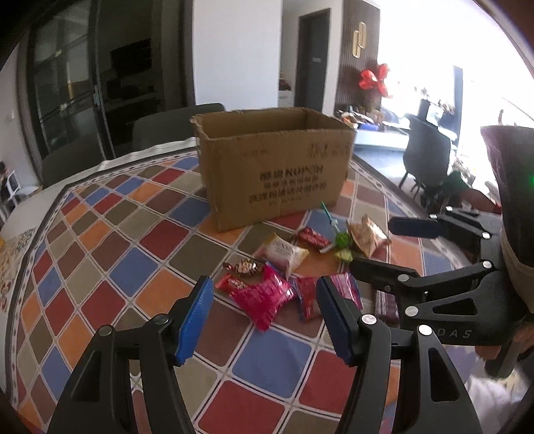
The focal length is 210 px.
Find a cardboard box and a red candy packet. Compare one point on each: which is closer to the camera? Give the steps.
Cardboard box: pixel (269, 163), depth ≈ 25.8 cm
Red candy packet: pixel (260, 300), depth ≈ 20.7 cm
Depths: 20.7 < 25.8
Closer to the camera: red candy packet
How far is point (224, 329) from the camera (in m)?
0.207
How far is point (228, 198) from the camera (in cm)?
27.3
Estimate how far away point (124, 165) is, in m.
0.517
